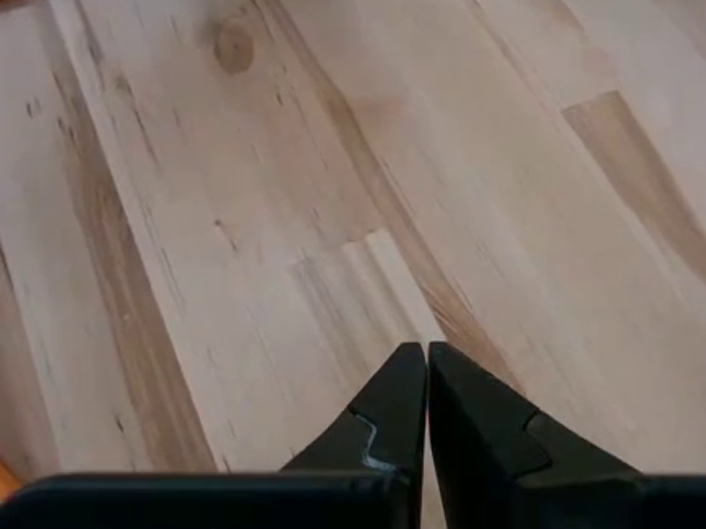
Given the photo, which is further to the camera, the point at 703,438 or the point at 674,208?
the point at 674,208

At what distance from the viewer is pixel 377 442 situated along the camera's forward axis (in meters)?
0.06

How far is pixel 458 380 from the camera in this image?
3.30 inches

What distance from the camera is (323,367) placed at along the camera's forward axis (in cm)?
18.4

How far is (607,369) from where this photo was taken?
0.601 ft

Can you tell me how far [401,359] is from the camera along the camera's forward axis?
9.4cm

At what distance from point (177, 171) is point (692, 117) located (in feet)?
0.73

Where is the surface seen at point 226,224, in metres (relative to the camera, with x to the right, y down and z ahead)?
(-0.048, -0.015, 0.205)

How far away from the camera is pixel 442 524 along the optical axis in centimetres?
16.5

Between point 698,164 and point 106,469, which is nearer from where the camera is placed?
point 106,469

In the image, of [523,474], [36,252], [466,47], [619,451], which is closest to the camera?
[523,474]

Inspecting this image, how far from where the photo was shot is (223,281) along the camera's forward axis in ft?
0.65

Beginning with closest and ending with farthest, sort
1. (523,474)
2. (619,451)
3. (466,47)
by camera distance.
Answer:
(523,474) → (619,451) → (466,47)

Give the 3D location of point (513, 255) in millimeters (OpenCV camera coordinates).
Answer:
(62, -3, 200)

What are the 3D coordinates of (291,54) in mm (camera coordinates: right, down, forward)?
(-27, -93, 238)

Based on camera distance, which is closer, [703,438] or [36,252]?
[703,438]

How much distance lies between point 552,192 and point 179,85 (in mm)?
164

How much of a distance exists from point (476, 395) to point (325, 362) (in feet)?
0.37

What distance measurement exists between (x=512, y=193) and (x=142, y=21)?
0.18 m

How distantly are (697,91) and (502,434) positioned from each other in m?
0.24

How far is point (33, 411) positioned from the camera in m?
0.18

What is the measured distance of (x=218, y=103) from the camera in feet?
0.75

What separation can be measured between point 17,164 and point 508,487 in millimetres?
227
